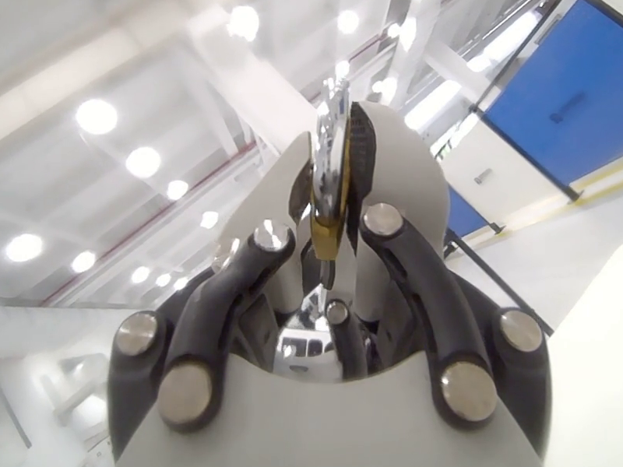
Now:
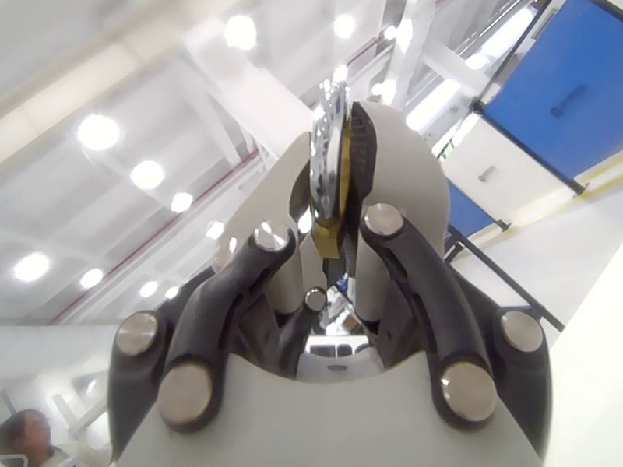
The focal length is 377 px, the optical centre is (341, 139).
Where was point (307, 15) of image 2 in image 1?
[312, 8]
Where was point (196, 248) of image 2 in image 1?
[190, 237]
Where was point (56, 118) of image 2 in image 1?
[54, 99]
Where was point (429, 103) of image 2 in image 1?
[429, 103]
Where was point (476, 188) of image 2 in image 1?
[471, 190]
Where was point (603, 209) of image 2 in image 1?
[596, 216]
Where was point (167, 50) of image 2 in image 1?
[168, 37]
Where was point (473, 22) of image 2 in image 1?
[477, 24]
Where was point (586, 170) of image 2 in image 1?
[582, 176]
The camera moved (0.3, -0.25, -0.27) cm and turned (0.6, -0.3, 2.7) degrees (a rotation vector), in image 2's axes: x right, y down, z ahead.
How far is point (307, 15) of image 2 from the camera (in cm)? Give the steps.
Match in image 1: (312, 8)
Lens distortion: small
With the camera's turn undone = (312, 8) rotated by (-0.6, 0.3, -2.7) degrees = (308, 14)
Parallax in x = 308 − 307 = 1 px, too small to triangulate
Depth ≈ 509.7 cm
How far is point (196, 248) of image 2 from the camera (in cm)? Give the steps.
Match in image 1: (190, 237)
Lens distortion: small
With the camera's turn undone = (190, 237) rotated by (-0.6, 0.3, -2.7) degrees = (197, 248)
Parallax in x = 197 − 196 = 1 px, too small to triangulate
Depth ≈ 657.3 cm
